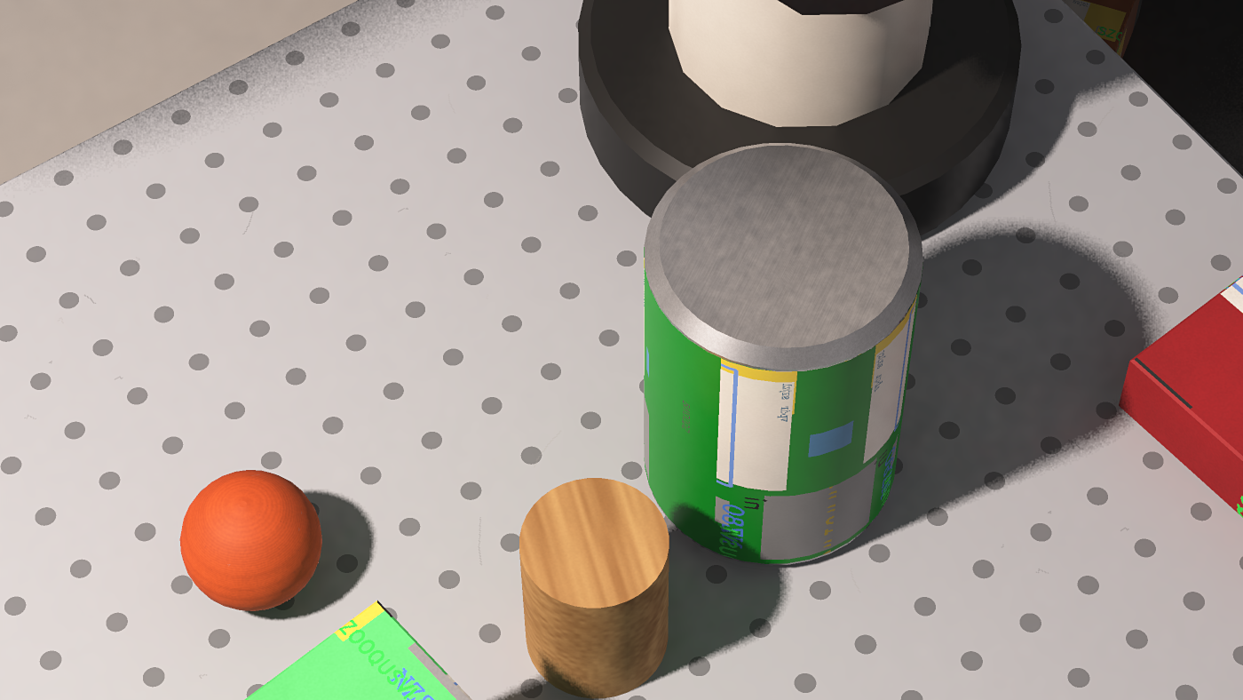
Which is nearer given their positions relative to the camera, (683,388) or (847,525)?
(683,388)

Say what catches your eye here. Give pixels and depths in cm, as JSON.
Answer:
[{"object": "cylinder", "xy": [595, 587], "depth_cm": 76.3}]

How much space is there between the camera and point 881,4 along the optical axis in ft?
2.63

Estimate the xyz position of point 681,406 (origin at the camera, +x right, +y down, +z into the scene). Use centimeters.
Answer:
(1.6, 1.5, 77.4)

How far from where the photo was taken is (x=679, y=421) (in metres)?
0.78

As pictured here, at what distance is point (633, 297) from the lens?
2.887 ft

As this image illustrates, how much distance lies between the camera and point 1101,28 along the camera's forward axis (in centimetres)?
190.1

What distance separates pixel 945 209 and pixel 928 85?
38mm

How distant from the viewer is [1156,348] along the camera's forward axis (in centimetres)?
83.7

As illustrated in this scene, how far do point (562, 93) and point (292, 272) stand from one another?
0.356 ft

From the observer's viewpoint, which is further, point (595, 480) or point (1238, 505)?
point (1238, 505)

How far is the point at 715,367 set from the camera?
29.36 inches

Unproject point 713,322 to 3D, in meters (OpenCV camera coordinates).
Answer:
(0.024, -0.007, 0.741)

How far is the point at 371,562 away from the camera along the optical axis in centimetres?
82.8

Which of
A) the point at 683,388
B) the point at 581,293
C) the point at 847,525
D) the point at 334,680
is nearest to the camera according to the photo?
the point at 334,680

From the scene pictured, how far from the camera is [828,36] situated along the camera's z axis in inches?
32.96

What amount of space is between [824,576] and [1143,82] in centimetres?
21.3

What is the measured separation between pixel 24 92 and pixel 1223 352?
129.1cm
